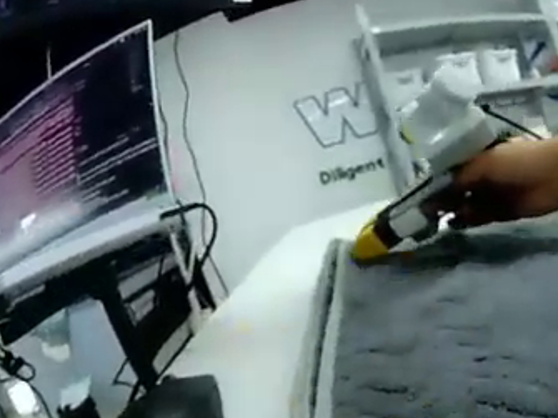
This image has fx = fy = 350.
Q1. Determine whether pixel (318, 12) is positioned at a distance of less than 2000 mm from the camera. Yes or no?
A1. No.

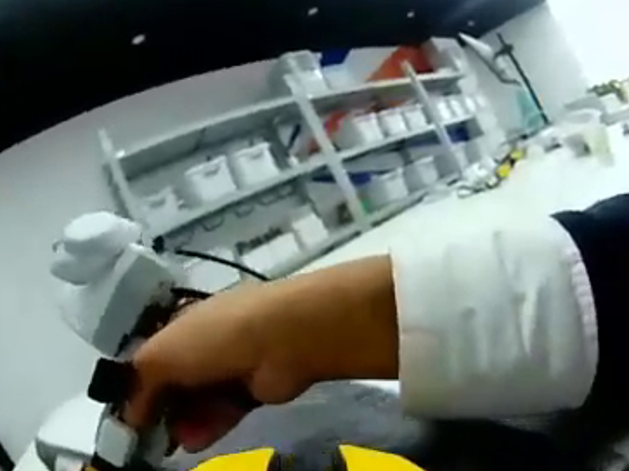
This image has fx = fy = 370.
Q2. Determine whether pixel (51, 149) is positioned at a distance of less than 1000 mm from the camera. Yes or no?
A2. No.

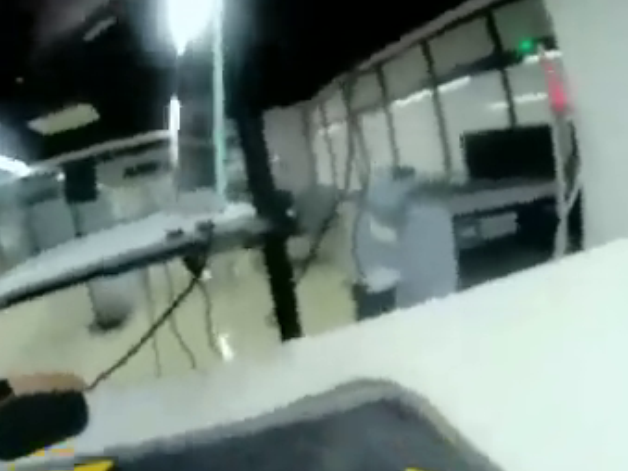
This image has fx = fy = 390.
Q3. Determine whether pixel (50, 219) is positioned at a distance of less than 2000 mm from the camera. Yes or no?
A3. No.

